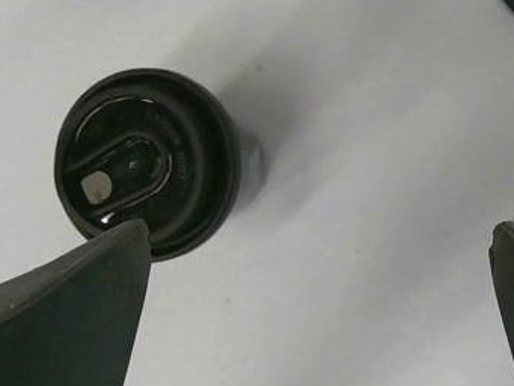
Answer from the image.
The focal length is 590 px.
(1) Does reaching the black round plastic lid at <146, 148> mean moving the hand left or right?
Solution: Left
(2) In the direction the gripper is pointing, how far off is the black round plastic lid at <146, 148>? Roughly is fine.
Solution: 9cm
